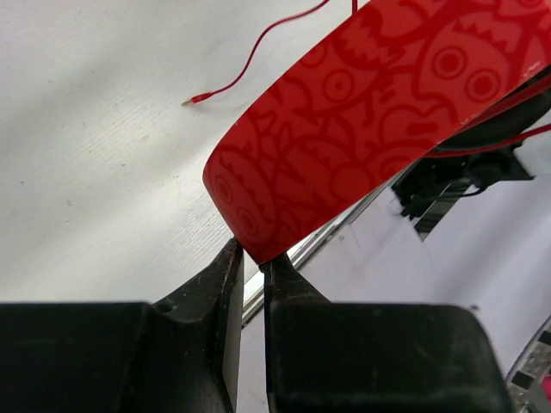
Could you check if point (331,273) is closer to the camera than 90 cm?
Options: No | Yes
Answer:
Yes
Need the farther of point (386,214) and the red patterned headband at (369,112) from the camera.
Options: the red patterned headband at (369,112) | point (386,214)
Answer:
point (386,214)
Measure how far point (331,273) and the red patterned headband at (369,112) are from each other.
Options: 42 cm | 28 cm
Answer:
42 cm
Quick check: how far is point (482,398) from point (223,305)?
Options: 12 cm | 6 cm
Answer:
6 cm
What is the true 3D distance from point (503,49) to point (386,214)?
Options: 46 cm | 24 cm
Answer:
46 cm
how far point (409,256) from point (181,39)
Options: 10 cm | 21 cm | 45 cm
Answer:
45 cm
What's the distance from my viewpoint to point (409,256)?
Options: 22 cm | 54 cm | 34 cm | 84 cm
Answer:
54 cm
